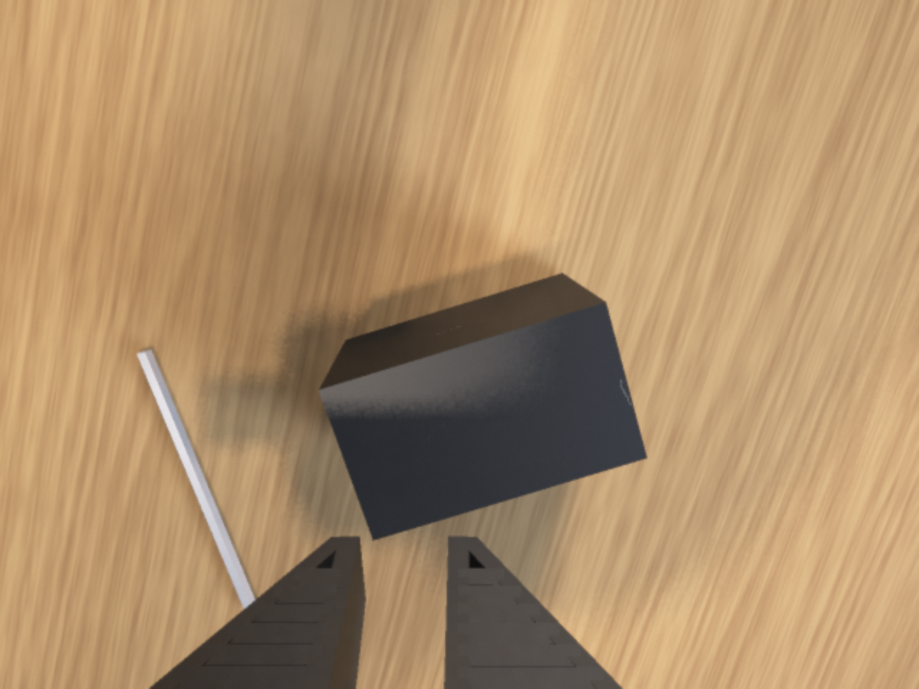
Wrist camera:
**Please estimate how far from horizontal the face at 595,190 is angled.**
0 degrees

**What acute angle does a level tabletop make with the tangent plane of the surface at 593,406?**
0 degrees

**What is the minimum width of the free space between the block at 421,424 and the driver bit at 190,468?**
5.0 centimetres

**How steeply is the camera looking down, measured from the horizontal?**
77 degrees

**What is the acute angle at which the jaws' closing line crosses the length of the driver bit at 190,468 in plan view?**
73 degrees

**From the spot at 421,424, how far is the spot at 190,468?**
8.4 centimetres

